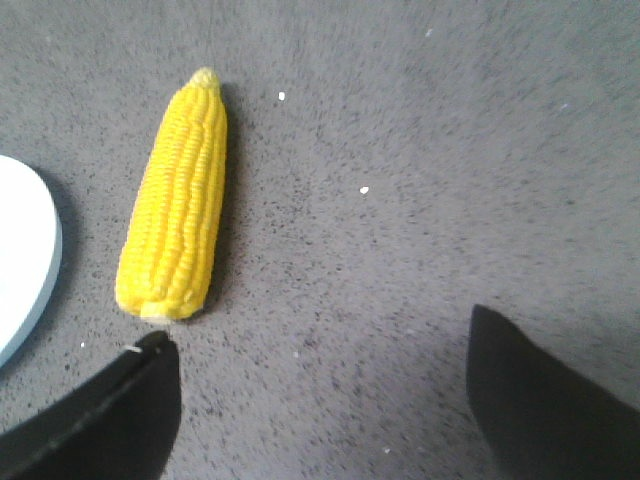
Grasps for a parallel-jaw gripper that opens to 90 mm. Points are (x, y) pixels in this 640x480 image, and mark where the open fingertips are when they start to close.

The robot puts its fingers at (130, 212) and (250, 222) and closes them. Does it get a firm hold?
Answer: Yes

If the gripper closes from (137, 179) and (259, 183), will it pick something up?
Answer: Yes

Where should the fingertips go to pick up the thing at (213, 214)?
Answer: [[140, 176], [252, 216]]

